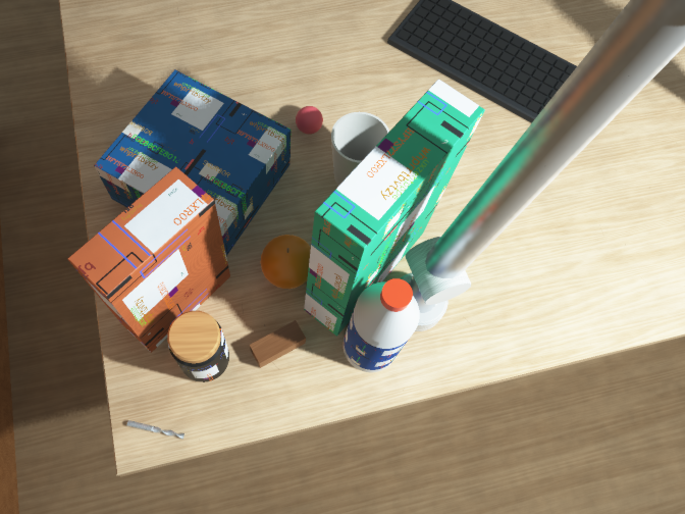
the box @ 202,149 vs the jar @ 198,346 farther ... The box.
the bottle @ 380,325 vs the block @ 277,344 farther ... The block.
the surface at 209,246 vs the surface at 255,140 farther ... The surface at 255,140.
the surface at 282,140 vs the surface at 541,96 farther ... The surface at 541,96.
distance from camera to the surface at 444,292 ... 67.5 cm.
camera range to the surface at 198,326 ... 66.6 cm.
